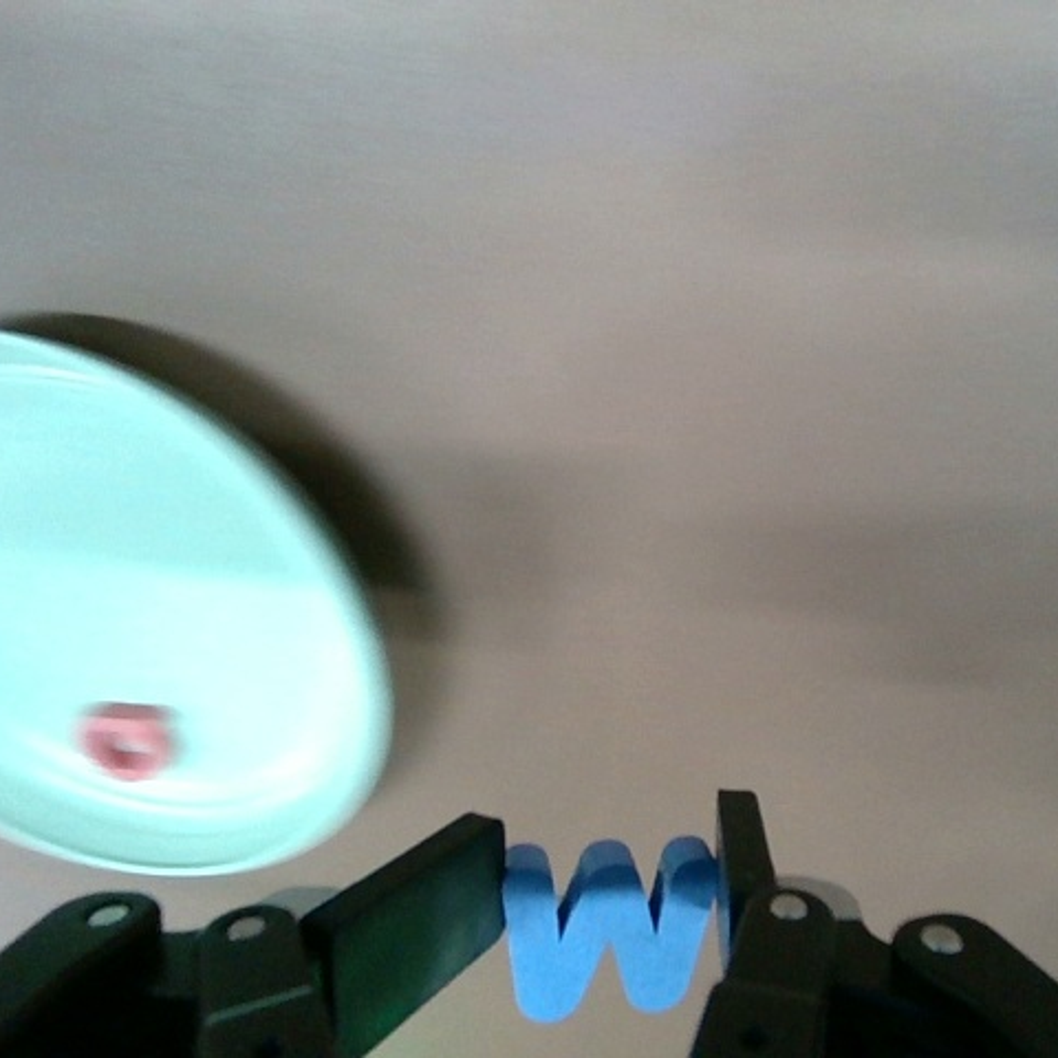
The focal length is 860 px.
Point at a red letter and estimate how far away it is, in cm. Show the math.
Position in the image: (128, 741)
Edge pixels: (80, 742), (173, 742)
Apparent size = 173 - 80 = 93 px
True size ≈ 3.5 cm
Distance from the camera = focal length * true size / apparent size = 860 * 3.5 / 93 = 32.4 cm
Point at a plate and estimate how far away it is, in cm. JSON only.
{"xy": [124, 530], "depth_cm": 26.9}
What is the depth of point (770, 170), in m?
0.207
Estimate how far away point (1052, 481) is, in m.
0.237
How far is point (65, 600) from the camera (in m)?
0.285
